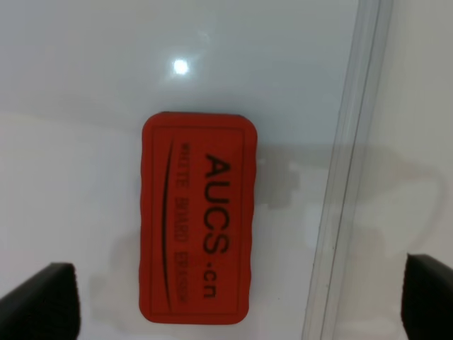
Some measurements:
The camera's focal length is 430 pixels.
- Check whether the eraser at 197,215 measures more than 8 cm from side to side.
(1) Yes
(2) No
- (2)
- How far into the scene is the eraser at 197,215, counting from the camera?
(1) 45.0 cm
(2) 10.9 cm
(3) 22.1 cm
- (3)
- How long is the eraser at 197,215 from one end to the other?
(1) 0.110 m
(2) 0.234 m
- (1)
